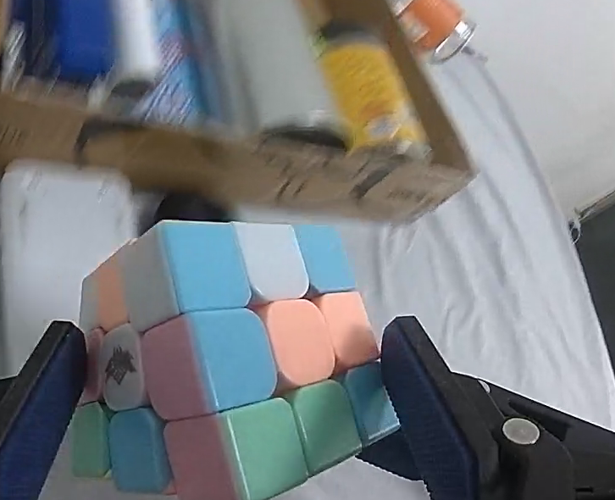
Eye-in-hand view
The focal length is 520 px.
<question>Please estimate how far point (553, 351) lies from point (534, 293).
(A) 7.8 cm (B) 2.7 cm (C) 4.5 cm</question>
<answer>(A)</answer>
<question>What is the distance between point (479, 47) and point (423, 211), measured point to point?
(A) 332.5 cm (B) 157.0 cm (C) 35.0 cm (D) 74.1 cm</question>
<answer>(D)</answer>
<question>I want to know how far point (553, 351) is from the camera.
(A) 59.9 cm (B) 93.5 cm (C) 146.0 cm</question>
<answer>(A)</answer>
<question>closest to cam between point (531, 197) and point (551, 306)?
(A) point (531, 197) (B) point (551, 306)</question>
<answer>(B)</answer>
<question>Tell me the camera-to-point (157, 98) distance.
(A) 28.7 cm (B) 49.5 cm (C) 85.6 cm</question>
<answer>(A)</answer>
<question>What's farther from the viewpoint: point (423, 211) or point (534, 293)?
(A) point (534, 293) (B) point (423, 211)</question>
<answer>(A)</answer>
